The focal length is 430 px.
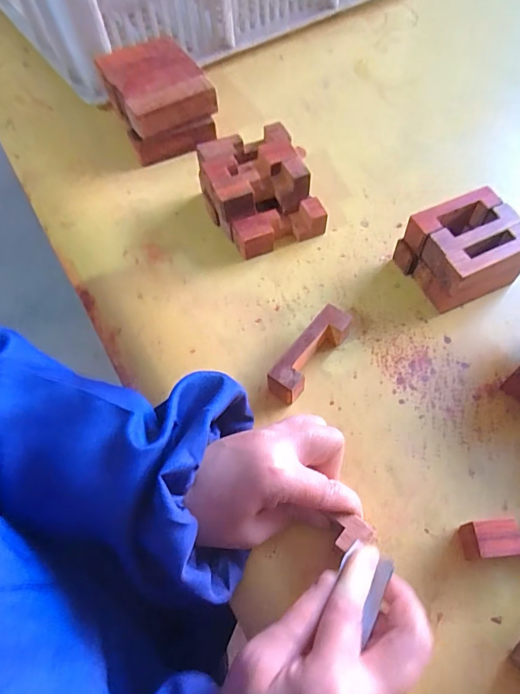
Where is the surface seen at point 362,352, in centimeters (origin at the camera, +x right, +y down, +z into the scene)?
(8.1, 0.8, 32.4)

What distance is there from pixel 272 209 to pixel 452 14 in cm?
37.4

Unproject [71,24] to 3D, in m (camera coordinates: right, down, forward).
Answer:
(-0.155, -0.267, 0.440)

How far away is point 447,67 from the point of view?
1.626ft

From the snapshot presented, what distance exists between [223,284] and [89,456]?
0.18 m

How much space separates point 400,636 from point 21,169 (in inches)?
19.28

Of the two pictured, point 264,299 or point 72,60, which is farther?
point 72,60

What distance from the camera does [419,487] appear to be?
10.37 inches

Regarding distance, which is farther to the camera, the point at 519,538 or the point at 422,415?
the point at 422,415

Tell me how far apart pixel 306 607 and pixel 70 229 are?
35.8 cm

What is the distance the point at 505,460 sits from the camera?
26.9cm

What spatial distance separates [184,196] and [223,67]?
0.19 meters

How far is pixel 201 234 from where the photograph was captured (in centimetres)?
39.1

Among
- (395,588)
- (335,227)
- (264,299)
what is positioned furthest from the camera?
(335,227)

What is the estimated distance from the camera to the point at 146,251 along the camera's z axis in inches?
14.87

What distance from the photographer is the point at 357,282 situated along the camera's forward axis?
14.13 inches

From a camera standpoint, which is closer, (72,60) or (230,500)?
(230,500)

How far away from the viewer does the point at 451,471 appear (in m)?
0.27

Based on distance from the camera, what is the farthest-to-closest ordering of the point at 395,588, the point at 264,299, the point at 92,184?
1. the point at 92,184
2. the point at 264,299
3. the point at 395,588

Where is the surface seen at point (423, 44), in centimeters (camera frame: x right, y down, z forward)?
(18.6, -32.3, 51.6)

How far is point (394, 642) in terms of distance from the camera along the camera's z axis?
0.18m

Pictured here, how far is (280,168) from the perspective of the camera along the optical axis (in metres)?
0.37

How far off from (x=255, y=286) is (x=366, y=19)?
393 mm
